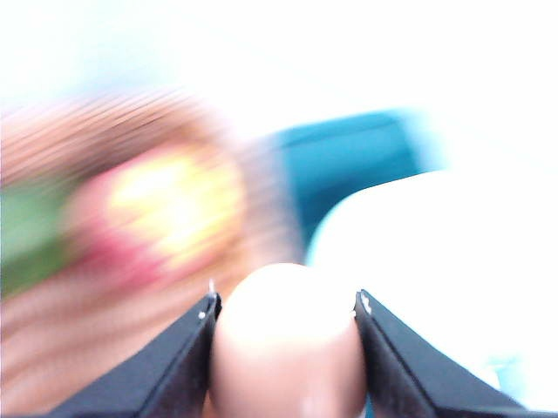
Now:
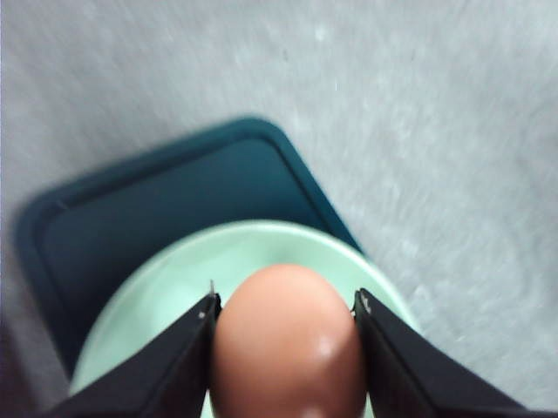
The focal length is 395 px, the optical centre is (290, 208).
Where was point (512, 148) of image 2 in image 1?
out of view
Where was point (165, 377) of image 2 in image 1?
on the gripper
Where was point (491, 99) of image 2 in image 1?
out of view
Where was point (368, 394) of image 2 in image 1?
on the gripper
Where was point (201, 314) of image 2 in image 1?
on the gripper
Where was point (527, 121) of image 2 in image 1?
out of view
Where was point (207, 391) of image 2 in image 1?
on the gripper
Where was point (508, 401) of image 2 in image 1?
on the gripper
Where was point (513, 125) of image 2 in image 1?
out of view
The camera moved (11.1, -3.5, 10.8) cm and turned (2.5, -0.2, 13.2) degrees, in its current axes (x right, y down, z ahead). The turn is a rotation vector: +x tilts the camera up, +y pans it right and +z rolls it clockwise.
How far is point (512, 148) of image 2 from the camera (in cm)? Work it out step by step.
Same point in image 1: out of view, so can't triangulate
Depth ~ 30.9 cm
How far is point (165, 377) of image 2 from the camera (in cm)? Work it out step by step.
Same point in image 1: it moves with the camera, so can't triangulate
Depth ~ 8.1 cm
